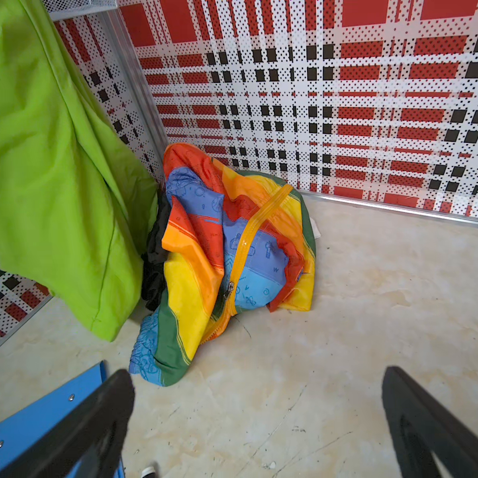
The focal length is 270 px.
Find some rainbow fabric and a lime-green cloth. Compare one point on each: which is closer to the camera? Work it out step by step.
Rainbow fabric: at (217, 198), depth ≈ 36.8 cm
Lime-green cloth: at (68, 188), depth ≈ 29.3 cm
Comparison: 29.3 < 36.8
Closer to the camera: lime-green cloth
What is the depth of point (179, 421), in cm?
34.5
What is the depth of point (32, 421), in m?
0.355
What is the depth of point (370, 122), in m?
0.525
